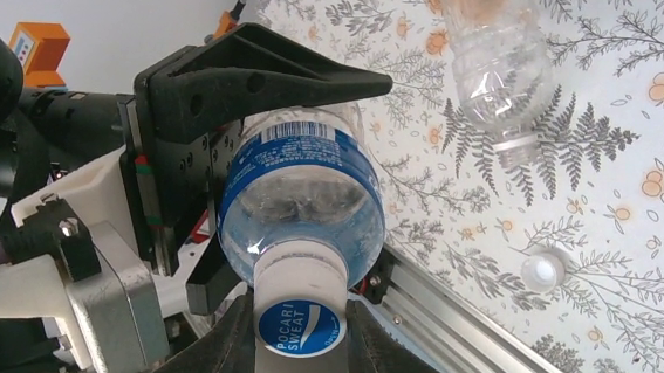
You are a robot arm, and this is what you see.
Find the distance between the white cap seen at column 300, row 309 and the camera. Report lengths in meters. Around 0.132 m
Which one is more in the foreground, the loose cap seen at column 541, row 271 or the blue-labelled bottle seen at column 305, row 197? The blue-labelled bottle
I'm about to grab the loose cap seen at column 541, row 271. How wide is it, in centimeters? Around 3.4 cm
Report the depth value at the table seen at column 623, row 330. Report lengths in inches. Around 13.0 in
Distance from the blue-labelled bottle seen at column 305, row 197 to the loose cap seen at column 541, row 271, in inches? Around 11.0 in
